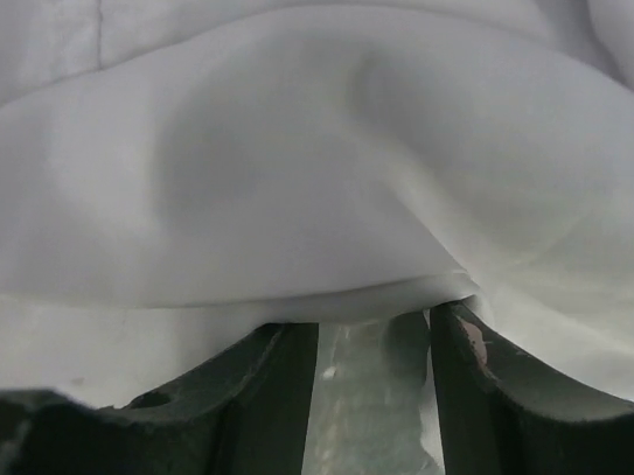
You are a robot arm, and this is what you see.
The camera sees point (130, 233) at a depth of 12 centimetres.
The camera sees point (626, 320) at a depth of 14 centimetres.
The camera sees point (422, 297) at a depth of 13 centimetres.
